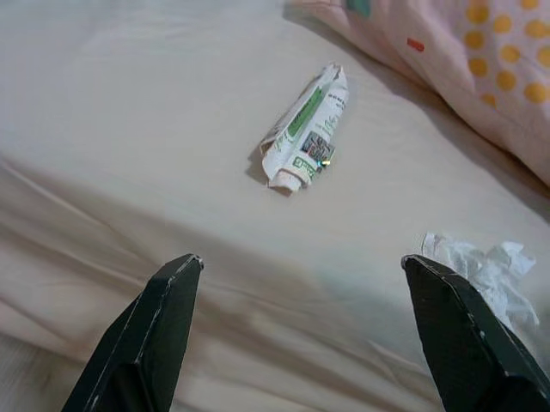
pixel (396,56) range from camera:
33 centimeters
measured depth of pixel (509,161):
32 centimeters
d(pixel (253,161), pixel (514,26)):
23 centimeters
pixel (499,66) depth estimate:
28 centimeters
